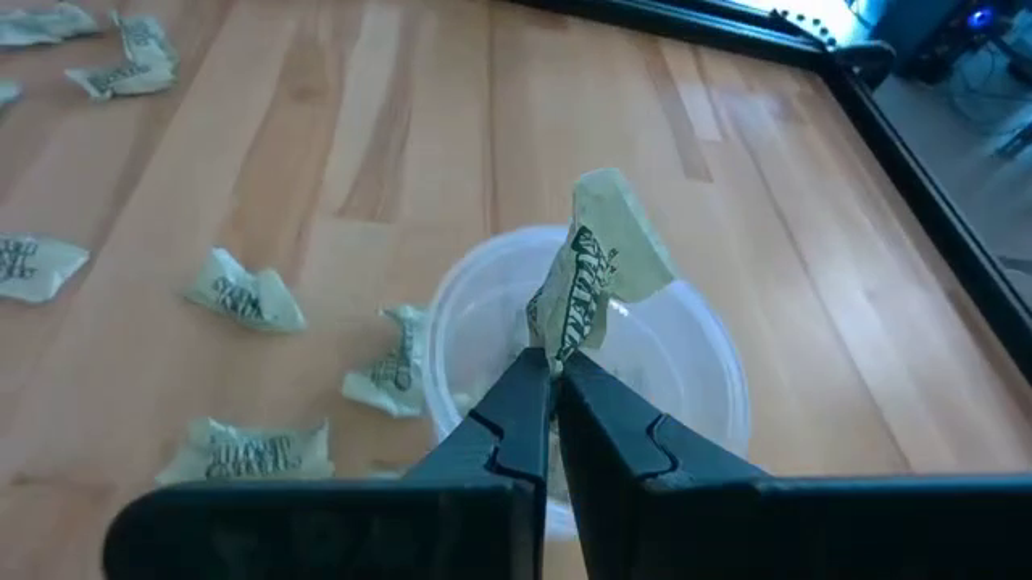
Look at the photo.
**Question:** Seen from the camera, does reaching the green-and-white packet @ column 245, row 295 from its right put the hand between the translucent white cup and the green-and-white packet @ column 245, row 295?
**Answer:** Yes

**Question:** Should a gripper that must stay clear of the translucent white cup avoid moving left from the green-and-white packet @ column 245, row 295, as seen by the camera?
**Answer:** No

